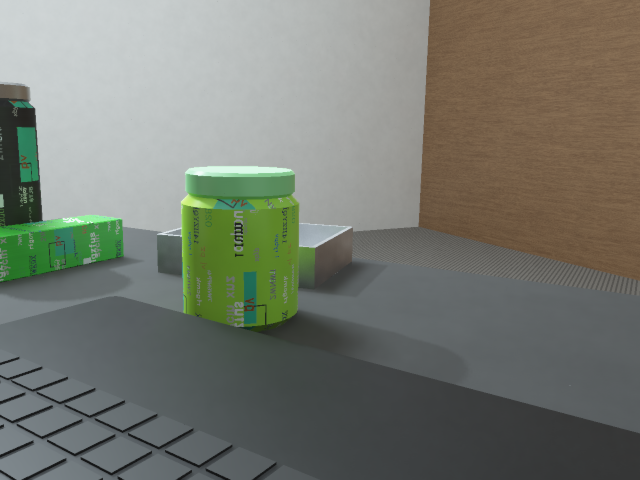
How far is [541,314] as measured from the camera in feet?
1.313

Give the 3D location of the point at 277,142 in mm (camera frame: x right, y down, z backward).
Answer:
(-295, -676, -4098)

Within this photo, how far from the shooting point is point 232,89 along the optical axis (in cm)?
388.3

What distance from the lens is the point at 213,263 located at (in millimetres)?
339

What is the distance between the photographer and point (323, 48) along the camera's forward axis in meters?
4.141

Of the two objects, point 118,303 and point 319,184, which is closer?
point 118,303

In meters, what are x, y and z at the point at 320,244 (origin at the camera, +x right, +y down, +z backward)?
(0.000, 0.003, -0.458)

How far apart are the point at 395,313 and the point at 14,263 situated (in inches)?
11.69

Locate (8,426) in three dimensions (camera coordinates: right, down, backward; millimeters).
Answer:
(-113, 68, -214)

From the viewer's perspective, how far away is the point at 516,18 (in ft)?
12.357

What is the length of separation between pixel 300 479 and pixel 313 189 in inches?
162.76

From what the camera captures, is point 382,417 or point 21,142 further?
point 21,142

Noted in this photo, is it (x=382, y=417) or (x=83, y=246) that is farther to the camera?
(x=83, y=246)

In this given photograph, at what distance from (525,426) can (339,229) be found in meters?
0.340

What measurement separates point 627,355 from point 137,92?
365.0cm

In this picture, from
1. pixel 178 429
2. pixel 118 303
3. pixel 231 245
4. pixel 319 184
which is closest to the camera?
pixel 178 429

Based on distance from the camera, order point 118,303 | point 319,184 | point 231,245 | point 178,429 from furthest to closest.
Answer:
point 319,184 → point 118,303 → point 231,245 → point 178,429

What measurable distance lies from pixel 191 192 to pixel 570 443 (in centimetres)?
23.5

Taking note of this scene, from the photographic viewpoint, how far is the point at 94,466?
190mm

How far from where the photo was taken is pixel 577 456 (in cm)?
20.2

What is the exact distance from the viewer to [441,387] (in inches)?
10.00

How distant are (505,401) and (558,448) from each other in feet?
0.121

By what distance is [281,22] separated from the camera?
396.4 centimetres
